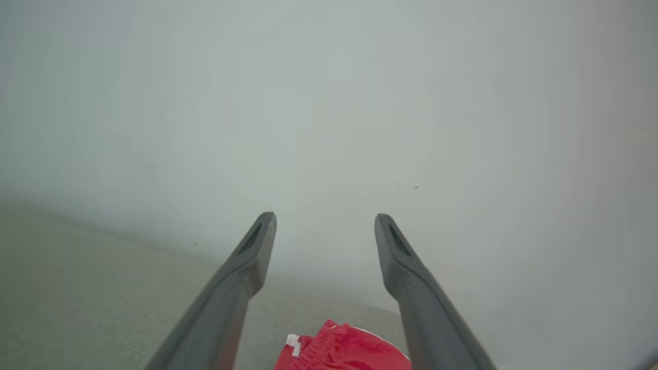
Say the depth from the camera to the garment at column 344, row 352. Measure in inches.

12.0

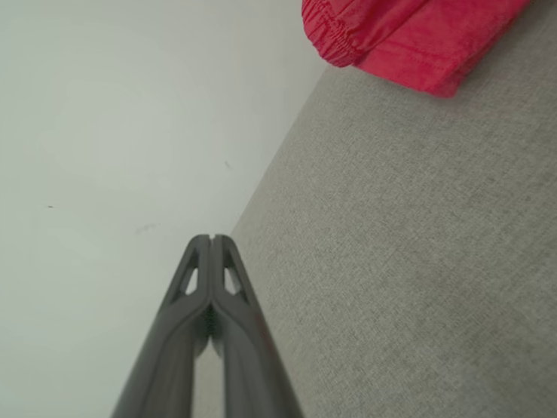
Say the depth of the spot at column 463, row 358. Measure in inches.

6.9

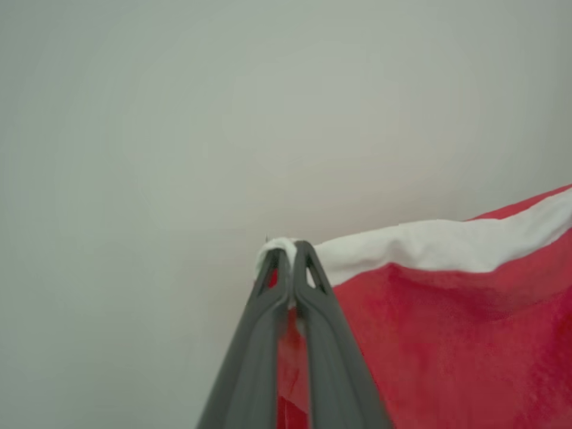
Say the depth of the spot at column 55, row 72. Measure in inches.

7.3

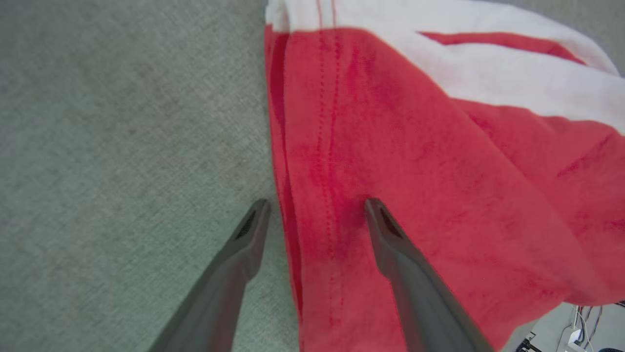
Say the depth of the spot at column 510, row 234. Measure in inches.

5.1

